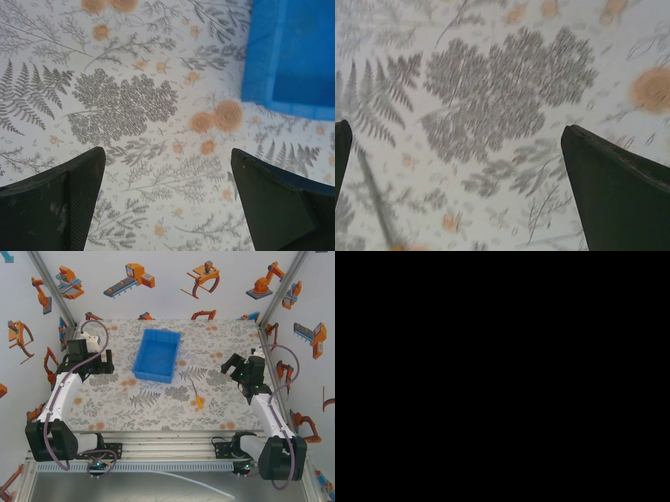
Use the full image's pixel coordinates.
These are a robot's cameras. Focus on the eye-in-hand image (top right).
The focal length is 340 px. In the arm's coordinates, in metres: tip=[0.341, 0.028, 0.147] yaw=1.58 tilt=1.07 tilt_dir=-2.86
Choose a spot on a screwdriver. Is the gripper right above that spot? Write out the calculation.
Screwdriver: at (386, 235)
Where the gripper would land: (530, 133)
Error right in the image ≈ -0.135 m
Error up in the image ≈ -0.094 m
Image right, in the arm's axes = (cos(yaw), sin(yaw)) = (cos(1.58), sin(1.58)) = (-0.009, 1.000)
Image up, in the arm's axes = (-sin(yaw), cos(yaw)) = (-1.000, -0.009)
Move = error right × image right + error up × image up = -0.135 × (-0.009, 1.000) + (-0.094) × (-1.000, -0.009) = (0.095, -0.134) m
Goal = tip + move = (0.341, 0.028) + (0.095, -0.134) = (0.436, -0.106) m
Distance to move = √(0.095² + (-0.134)²) = 0.164 m
Lined up (within 0.02 m)? 0.164 ≥ 0.02, so no
